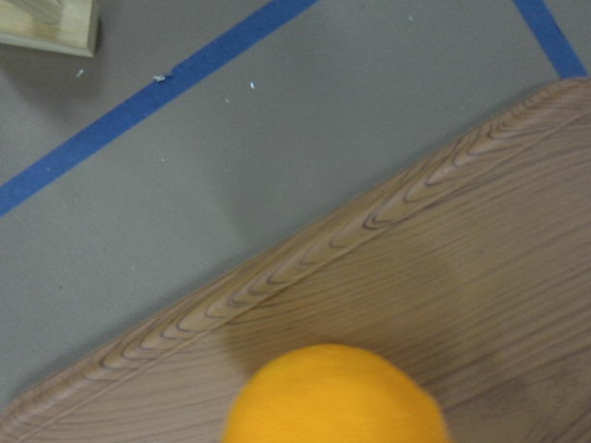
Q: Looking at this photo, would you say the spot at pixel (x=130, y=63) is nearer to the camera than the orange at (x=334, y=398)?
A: No
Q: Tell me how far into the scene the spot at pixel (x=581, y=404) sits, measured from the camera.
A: About 17.6 centimeters
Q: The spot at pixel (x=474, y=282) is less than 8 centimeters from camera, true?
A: No
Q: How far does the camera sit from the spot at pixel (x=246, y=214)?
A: About 18.2 centimeters
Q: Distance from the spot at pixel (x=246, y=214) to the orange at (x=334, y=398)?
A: About 8.0 centimeters
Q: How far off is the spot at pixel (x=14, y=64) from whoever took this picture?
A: About 17.4 centimeters
